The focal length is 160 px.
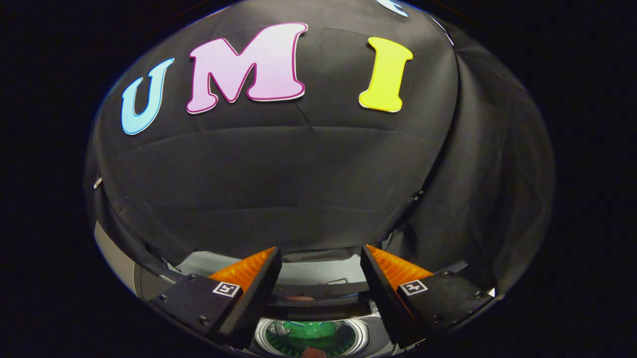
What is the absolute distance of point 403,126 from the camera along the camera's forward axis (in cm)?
45.0

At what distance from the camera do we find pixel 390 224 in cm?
76.0

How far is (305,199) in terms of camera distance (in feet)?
1.865

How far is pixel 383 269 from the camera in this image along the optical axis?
104mm

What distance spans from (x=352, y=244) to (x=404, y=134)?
65.7 cm

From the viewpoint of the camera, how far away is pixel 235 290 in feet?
0.212

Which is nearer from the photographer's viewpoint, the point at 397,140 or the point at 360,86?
the point at 360,86

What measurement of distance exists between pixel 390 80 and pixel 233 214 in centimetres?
75.1

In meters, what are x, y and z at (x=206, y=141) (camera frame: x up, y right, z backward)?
(0.150, -0.337, -0.378)

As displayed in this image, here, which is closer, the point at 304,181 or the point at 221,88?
the point at 221,88

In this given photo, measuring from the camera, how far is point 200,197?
1.585 ft

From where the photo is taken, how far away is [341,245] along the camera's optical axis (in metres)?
0.795

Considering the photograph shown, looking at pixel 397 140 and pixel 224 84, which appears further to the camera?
pixel 397 140

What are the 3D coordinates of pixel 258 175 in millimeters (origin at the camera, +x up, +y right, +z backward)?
(37, -197, -481)

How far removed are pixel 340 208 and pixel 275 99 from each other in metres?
0.487

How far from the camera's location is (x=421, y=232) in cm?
65.0

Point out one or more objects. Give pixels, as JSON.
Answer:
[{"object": "open lid", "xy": [318, 293]}, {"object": "washing machine", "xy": [311, 335]}]

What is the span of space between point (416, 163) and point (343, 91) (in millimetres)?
407
